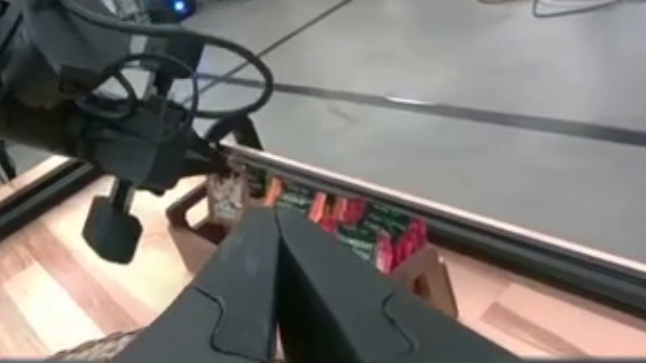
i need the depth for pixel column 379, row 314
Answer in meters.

0.072 m

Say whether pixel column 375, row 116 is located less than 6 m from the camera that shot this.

yes

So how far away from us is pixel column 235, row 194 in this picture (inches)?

21.3 in

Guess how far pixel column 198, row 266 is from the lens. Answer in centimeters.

55.2 cm

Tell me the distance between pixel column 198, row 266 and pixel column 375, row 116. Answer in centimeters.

209.9 cm

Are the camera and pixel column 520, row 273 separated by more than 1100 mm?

no

